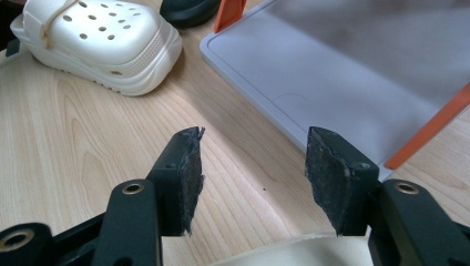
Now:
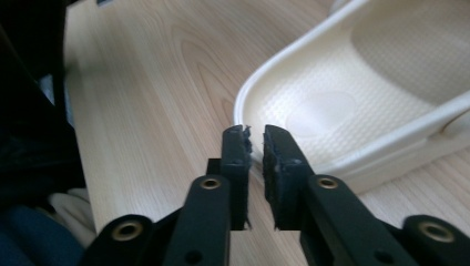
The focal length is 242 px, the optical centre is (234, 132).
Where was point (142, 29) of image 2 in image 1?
[35, 73]
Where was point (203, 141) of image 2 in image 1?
[53, 147]
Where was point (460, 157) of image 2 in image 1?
hidden
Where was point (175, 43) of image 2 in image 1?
[55, 82]
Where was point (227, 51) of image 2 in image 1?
[86, 85]
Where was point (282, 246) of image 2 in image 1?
[80, 206]
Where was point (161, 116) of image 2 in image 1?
[31, 134]
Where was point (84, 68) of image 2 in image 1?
out of view
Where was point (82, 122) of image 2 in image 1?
out of view
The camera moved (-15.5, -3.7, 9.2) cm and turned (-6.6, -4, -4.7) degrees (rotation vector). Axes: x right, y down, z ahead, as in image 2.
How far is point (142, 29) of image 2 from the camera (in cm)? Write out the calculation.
Same point in image 1: (35, 73)
Lens distortion: small
Without the rotation = (35, 73) rotated by (6.6, 4, 4.7) degrees = (61, 31)
Parallax in x = 61 - 142 = -81 px
Pixels from centre = 61 - 234 = -173 px
Depth = (focal length * move right - pixels from centre * move ahead) / parallax = (242 * (-15.5) - (-173) * 9.2) / (-81) = (-3751 - (-1591.6)) / (-81) = -2159.4 / (-81) = 26.7 cm
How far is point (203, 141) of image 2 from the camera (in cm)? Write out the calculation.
Same point in image 1: (53, 147)
Lens distortion: small
Without the rotation = (53, 147) rotated by (6.6, 4, 4.7) degrees = (78, 106)
Parallax in x = 78 - 203 = -125 px
Pixels from centre = 78 - 234 = -156 px
Depth = (focal length * move right - pixels from centre * move ahead) / parallax = (242 * (-15.5) - (-156) * 9.2) / (-125) = (-3751 - (-1435.2)) / (-125) = -2315.8 / (-125) = 18.5 cm
